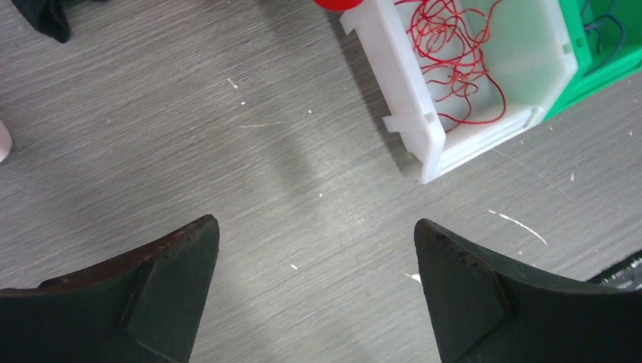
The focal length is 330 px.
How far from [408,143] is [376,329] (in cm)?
18.3

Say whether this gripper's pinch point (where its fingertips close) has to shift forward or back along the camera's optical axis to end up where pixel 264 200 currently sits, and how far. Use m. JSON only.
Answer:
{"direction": "forward", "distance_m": 0.135}

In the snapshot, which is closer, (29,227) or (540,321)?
(540,321)

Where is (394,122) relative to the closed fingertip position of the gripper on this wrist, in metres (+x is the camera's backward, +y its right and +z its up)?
(-0.120, 0.063, 0.068)

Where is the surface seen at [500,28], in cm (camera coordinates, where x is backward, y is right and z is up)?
(-26.1, 14.5, 12.5)

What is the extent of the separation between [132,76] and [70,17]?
0.058m

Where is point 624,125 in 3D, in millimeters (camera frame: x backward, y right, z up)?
(-334, 314, 60)

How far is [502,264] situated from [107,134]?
28.2cm

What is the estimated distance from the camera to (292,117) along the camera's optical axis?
27.9cm

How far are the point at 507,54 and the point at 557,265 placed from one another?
231 millimetres

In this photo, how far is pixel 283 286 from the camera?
0.976ft

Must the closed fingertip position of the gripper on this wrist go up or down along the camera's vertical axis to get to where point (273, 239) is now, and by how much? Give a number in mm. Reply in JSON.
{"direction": "down", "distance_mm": 32}

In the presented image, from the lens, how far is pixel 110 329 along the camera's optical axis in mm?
73

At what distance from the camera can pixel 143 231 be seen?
0.271 meters

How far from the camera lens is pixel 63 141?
25.2 cm

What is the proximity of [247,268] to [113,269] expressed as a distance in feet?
0.691

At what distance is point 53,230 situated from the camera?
25.9 cm

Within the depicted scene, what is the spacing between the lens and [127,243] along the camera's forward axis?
0.270 m

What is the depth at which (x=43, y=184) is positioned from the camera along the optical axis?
0.832 ft

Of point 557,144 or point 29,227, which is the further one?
point 557,144

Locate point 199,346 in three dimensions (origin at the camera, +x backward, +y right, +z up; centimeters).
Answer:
(-29.3, -10.9, -14.7)

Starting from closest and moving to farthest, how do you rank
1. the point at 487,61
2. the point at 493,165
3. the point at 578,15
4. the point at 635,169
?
the point at 578,15
the point at 487,61
the point at 493,165
the point at 635,169

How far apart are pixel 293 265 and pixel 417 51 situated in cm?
21.9

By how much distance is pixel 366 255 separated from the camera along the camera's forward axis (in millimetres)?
307

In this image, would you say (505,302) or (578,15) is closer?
(505,302)

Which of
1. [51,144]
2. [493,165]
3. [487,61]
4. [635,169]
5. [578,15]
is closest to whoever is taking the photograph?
[578,15]

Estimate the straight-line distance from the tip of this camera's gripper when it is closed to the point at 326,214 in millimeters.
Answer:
146
